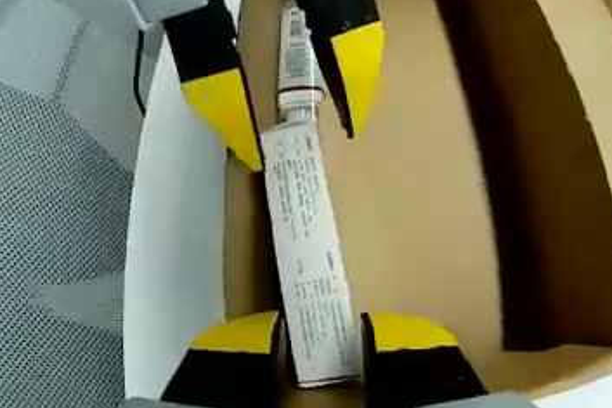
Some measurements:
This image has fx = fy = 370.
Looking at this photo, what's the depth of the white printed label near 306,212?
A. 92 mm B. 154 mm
B.
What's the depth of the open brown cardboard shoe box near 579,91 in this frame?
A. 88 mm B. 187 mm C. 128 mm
C.
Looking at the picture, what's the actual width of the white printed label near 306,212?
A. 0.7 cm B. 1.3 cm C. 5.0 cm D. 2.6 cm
D.
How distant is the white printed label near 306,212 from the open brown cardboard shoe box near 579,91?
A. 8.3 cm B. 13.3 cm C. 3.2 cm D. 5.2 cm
B.
